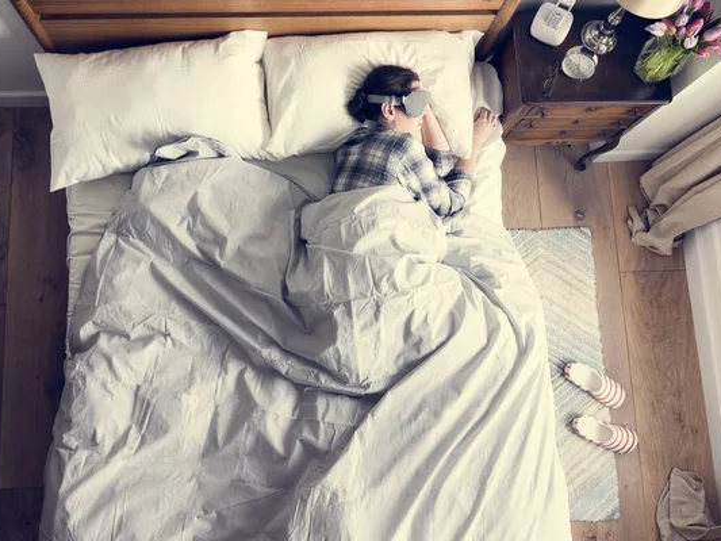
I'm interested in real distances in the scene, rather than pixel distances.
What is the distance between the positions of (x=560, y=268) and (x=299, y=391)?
1.07 metres

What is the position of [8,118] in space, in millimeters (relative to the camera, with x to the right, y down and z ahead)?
(-1105, -478, 2080)

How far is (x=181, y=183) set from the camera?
1586mm

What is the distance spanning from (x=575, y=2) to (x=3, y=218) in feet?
5.89

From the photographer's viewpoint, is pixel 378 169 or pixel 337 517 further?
pixel 378 169

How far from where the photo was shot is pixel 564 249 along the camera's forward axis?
216cm

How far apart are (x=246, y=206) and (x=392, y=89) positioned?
1.55ft

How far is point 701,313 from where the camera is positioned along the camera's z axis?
213 centimetres

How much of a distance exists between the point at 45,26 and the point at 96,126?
1.00ft

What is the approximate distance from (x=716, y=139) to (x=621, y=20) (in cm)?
43

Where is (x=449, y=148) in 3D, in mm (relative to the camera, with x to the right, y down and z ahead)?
(245, -335, 1807)

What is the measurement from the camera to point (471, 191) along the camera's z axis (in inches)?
72.1

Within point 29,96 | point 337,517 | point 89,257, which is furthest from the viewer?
point 29,96

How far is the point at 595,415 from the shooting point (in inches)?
80.8

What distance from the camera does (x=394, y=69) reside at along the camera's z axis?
1687mm

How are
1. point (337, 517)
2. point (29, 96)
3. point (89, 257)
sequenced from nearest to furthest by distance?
1. point (337, 517)
2. point (89, 257)
3. point (29, 96)

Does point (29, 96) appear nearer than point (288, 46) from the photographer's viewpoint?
No

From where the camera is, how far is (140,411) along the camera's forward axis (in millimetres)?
1445

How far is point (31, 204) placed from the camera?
2033 millimetres

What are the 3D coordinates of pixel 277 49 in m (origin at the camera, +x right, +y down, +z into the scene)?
(-0.21, -0.57, 1.71)

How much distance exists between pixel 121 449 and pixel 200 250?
18.6 inches

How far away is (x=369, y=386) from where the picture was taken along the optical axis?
4.74ft

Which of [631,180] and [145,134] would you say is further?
[631,180]
